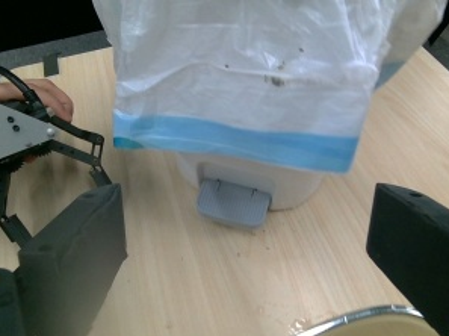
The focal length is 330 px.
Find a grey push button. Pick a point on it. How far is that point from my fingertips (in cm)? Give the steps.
Where the fingertips would meet: at (242, 200), depth ≈ 11.2 cm
Grey push button: at (232, 203), depth ≈ 31.5 cm
Forward = object depth − fingertip depth = 31.5 − 11.2 = 20.3 cm
Right of the fingertips ≈ 0.6 cm
Down from the fingertips ≈ 1.5 cm
Distance = √(forward² + right² + down²) = √(20.3² + 0.6² + 1.5²) = 20.4 cm
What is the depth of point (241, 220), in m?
0.30
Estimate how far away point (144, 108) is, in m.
0.19
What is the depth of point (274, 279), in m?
0.30
